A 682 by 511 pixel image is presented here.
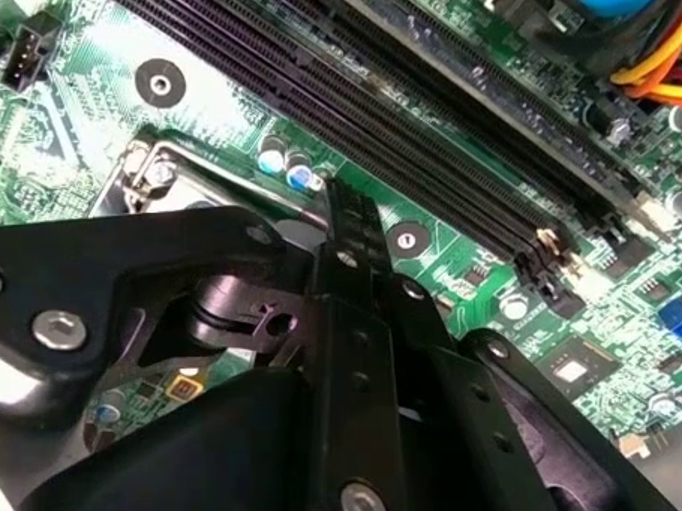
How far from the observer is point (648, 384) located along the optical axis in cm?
19.4

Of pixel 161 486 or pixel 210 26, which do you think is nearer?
pixel 161 486

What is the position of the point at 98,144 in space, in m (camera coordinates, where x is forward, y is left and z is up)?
(0.146, 0.062, 0.028)

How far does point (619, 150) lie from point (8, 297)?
13.7 centimetres

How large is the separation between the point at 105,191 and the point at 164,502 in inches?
4.34

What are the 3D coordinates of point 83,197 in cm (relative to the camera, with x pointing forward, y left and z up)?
(15.4, 6.9, 1.6)

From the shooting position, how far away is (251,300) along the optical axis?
0.111 metres

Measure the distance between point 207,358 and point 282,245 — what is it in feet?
0.087

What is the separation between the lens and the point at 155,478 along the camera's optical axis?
0.202ft

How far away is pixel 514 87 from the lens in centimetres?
13.3

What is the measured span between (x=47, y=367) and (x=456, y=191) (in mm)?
110

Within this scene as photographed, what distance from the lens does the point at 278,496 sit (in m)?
0.068

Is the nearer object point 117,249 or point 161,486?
point 161,486

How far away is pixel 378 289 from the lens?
0.417 ft

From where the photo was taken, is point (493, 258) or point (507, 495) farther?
point (493, 258)

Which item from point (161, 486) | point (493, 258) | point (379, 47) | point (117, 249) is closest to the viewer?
point (161, 486)

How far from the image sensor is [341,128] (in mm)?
139

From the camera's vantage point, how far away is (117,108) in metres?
0.141

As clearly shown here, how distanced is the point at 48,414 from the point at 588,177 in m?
0.100

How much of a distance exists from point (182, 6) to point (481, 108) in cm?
7.0

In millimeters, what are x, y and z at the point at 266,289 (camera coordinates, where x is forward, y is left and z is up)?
(111, 14, -6)

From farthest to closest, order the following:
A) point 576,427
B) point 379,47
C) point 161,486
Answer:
point 379,47 > point 576,427 > point 161,486

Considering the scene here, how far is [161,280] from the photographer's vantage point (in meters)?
0.092
